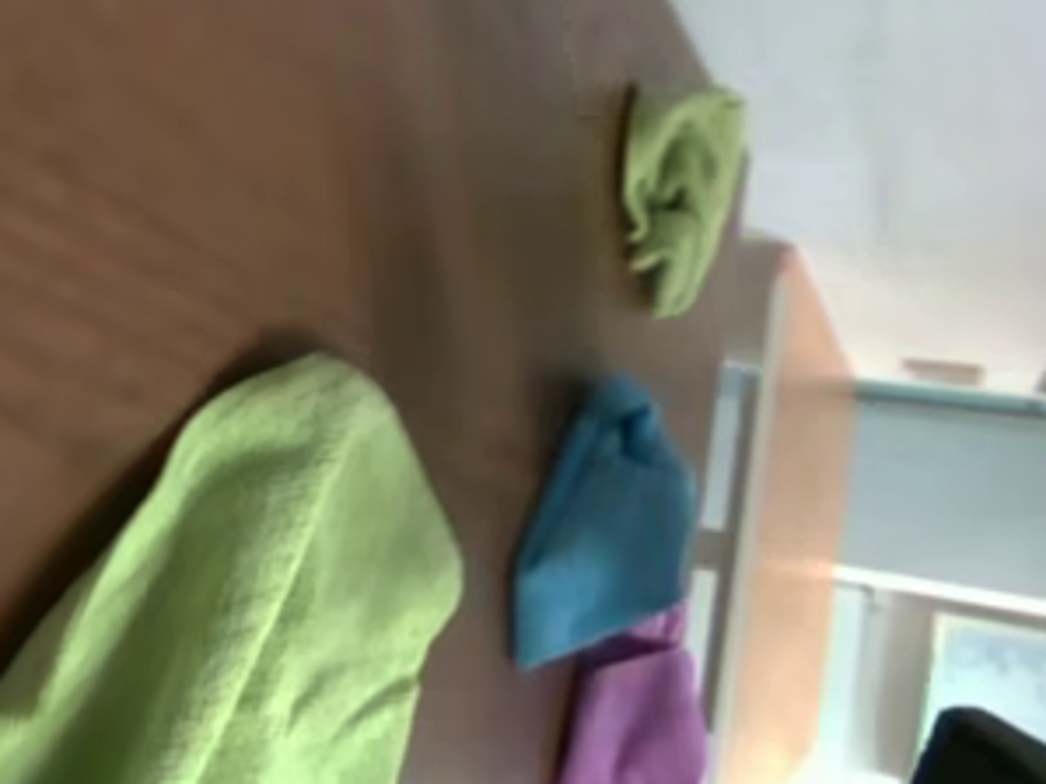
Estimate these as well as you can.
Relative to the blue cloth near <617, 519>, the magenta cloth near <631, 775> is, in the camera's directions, 34 millimetres right, 186 millimetres down and 118 millimetres forward.
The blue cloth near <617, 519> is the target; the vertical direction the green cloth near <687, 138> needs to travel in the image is down.
